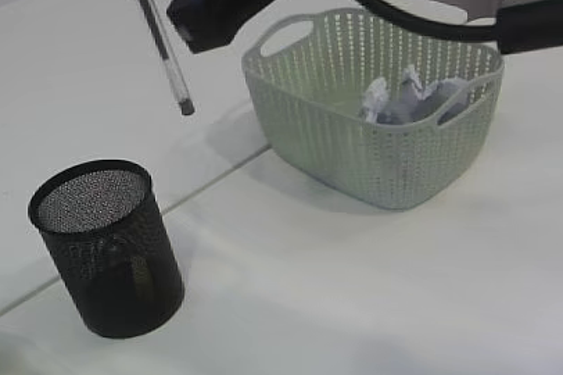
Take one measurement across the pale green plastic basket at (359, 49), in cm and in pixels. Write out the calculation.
Actual size: about 21.3 cm
Opposite edges: (245, 72), (485, 141)
Size in pixels = sqrt((485 - 245)^2 + (141 - 72)^2) = 250 px
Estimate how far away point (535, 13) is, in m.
0.280
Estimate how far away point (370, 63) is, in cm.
67.9
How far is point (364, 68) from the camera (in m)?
0.686
